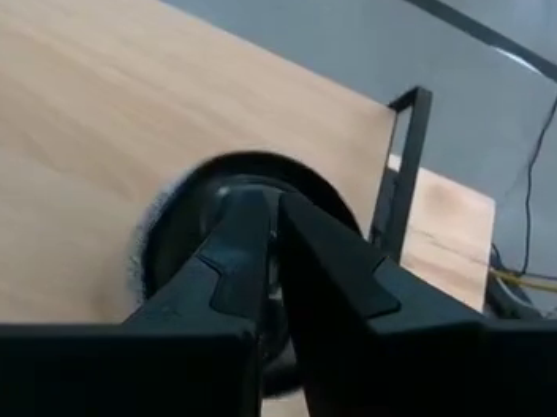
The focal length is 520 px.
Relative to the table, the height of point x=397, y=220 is 3.5 centimeters.
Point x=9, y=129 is 0.0 centimeters above the table.
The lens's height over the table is 27.3 centimeters.
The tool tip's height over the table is 17.1 centimeters.
